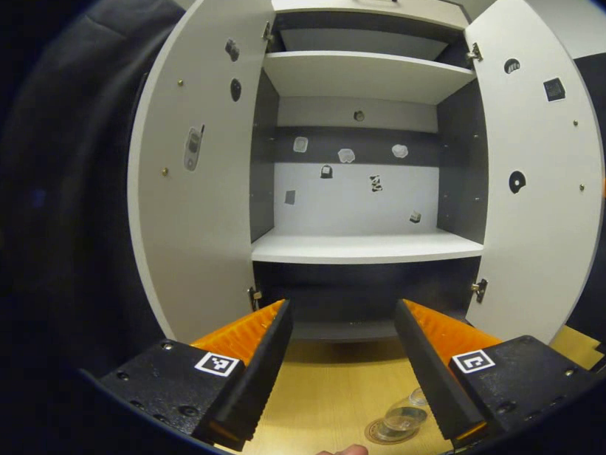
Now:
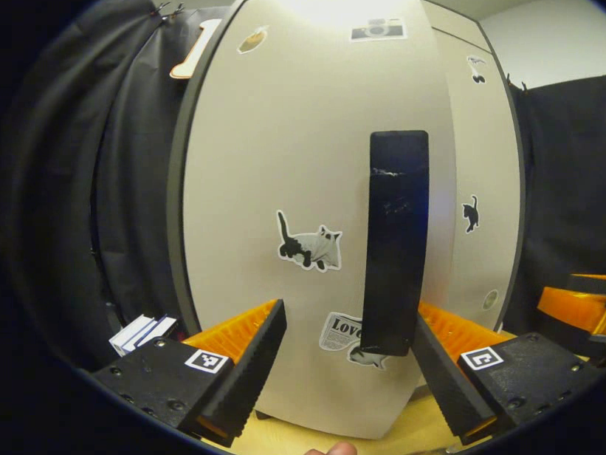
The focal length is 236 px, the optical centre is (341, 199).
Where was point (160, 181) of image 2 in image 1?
hidden
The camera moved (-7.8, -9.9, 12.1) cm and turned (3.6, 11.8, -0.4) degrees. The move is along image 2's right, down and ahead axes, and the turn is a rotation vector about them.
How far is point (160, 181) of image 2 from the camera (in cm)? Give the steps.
Match in image 1: hidden, so can't triangulate
Depth by eye ≈ 50.5 cm
